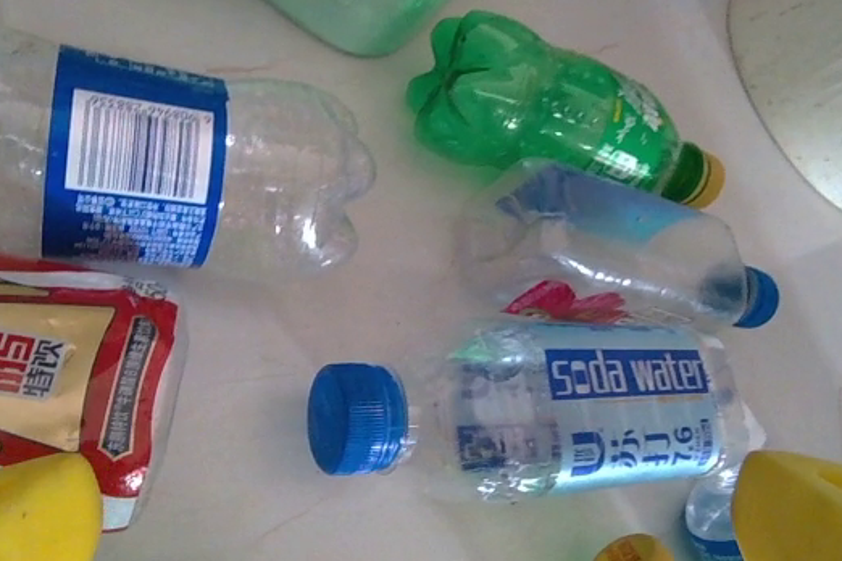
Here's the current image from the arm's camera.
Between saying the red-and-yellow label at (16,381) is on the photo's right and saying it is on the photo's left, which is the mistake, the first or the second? the first
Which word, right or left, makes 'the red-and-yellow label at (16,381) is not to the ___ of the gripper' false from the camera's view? left
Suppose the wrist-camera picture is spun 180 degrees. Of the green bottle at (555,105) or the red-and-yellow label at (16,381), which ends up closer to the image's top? the red-and-yellow label
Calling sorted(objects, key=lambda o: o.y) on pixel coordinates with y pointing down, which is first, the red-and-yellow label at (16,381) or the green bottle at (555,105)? the green bottle
